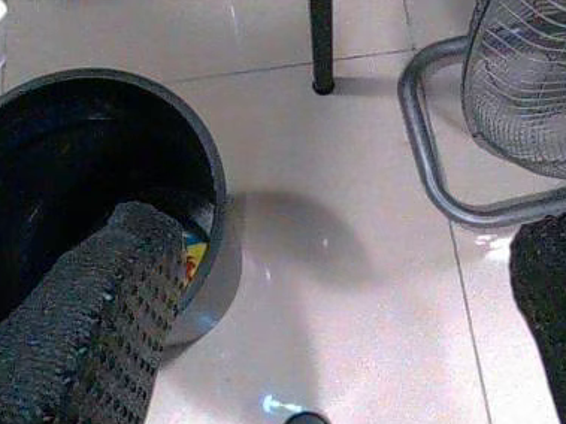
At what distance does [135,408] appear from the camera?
8.2 centimetres

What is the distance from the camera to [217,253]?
481 millimetres

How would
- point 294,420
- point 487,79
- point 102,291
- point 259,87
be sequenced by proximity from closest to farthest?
point 102,291 < point 487,79 < point 294,420 < point 259,87

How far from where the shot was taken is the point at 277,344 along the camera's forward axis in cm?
72.3

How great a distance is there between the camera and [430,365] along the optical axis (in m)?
0.702

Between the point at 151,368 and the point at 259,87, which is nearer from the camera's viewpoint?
the point at 151,368

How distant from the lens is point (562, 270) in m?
0.087

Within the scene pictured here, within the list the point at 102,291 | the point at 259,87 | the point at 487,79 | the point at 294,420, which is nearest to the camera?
the point at 102,291

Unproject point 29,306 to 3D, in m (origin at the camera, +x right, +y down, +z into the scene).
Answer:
(-0.029, 0.011, 0.071)

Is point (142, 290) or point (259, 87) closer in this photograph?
point (142, 290)

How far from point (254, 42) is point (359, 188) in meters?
0.256

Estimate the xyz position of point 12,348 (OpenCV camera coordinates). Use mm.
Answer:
(-29, 14, 65)

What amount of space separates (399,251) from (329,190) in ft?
0.383

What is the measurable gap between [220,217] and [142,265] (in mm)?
404

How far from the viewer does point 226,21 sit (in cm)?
84.2

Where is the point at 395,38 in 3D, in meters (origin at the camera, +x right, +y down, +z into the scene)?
(0.154, -0.239, 0.811)

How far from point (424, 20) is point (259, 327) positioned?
1.541ft

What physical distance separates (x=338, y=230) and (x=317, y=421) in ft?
0.737

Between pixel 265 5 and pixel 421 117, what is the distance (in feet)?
0.923

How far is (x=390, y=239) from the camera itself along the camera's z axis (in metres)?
0.743

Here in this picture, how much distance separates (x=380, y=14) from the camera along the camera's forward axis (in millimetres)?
822

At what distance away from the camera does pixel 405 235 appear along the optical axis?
0.743m
